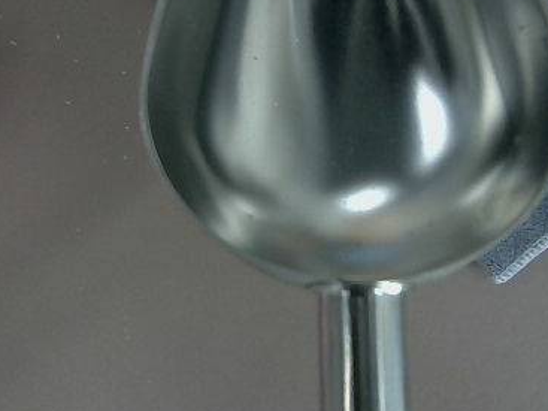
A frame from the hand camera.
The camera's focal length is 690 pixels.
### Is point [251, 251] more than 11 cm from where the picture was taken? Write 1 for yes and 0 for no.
1

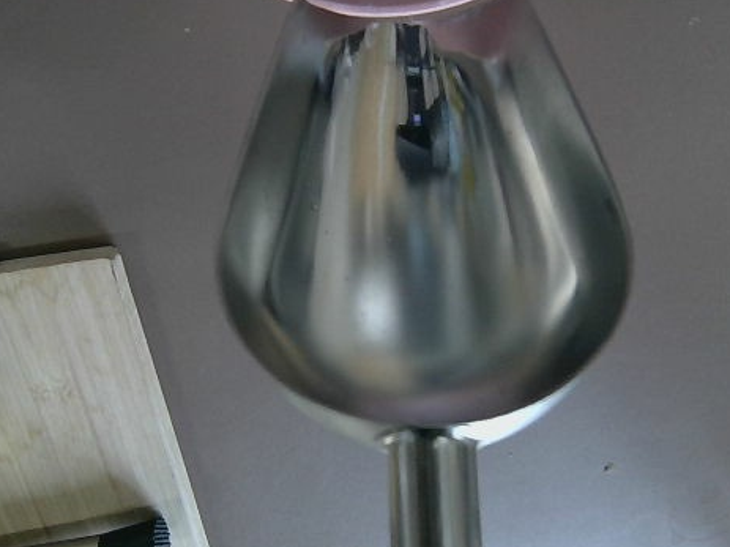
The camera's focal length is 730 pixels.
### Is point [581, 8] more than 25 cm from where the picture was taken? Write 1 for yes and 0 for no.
1

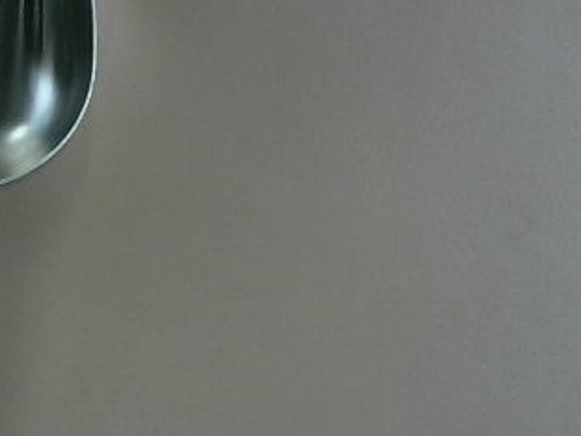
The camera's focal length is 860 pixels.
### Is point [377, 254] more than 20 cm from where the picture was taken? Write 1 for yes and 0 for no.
1

